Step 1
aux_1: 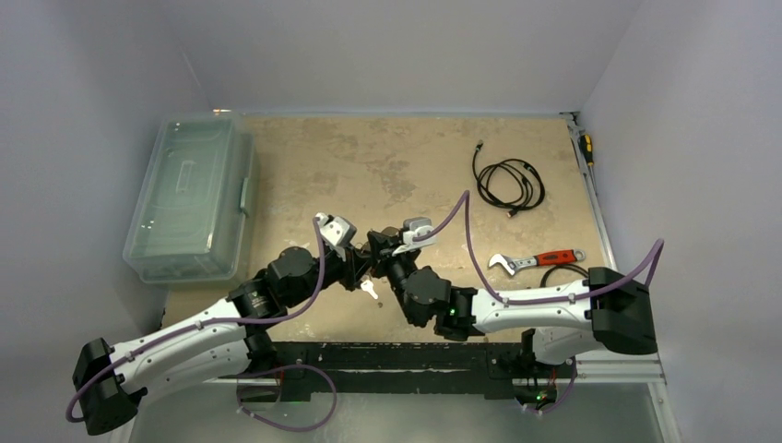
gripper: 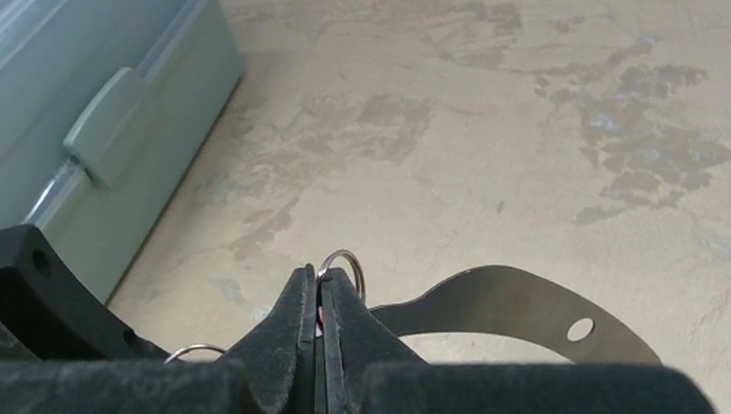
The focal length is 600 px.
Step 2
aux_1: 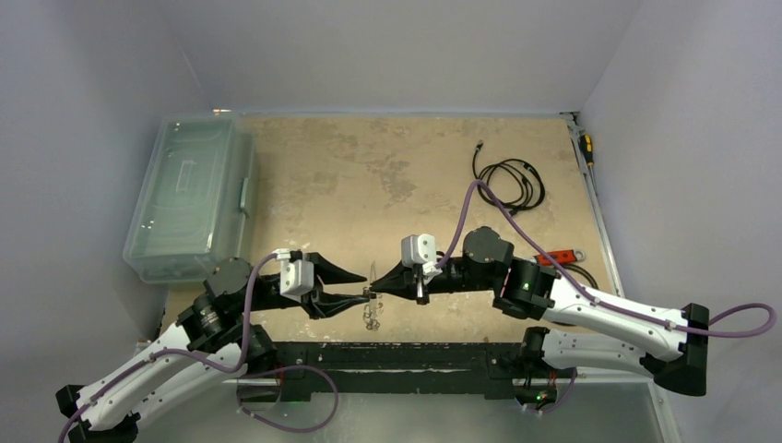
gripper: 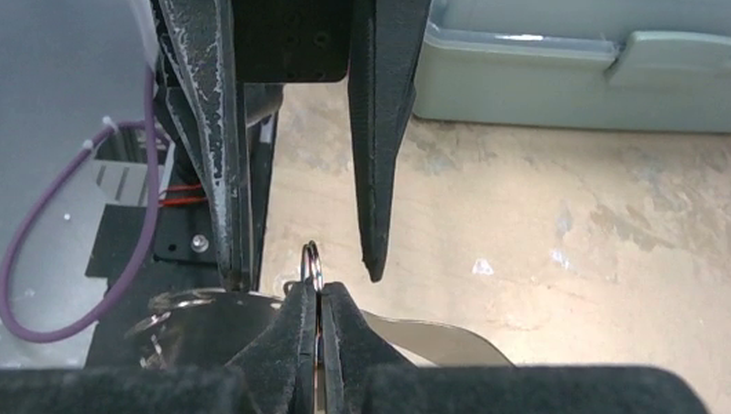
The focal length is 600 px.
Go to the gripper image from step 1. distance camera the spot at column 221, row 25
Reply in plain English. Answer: I'd say 24 in.
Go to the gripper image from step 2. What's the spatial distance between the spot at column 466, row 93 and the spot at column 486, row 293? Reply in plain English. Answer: About 7 in apart.
